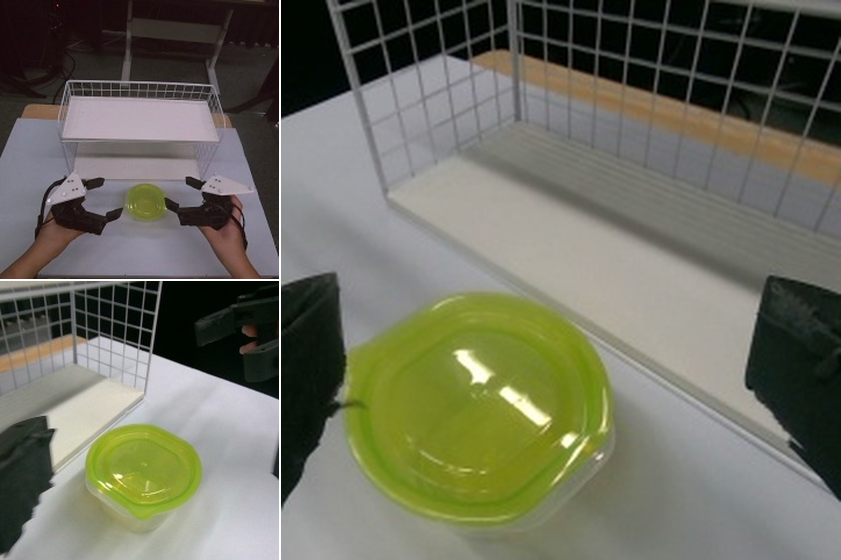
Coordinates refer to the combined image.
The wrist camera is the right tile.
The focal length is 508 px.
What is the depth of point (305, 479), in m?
0.247
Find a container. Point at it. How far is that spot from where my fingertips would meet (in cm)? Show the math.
Where the fingertips would meet: at (534, 318), depth ≈ 11.2 cm
Container: at (480, 409), depth ≈ 21.3 cm
Forward = object depth - fingertip depth = 21.3 - 11.2 = 10.1 cm
Right of the fingertips ≈ -1.4 cm
Down from the fingertips ≈ 4.6 cm
Total distance = √(forward² + right² + down²) = √(10.1² + (-1.4)² + 4.6²) = 11.2 cm
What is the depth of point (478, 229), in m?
0.357
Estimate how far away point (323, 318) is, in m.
0.086
